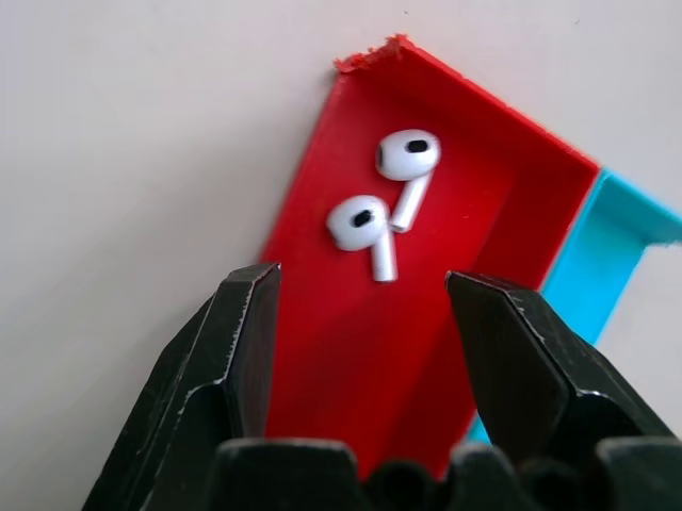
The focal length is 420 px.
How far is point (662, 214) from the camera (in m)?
0.14
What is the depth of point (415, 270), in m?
0.14
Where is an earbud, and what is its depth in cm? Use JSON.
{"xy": [358, 226], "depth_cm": 12.2}
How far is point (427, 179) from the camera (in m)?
0.13
